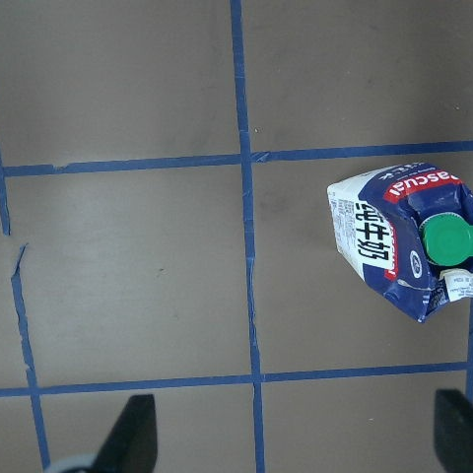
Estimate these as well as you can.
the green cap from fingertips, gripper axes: right 4 inches, then up 2 inches, then forward 5 inches
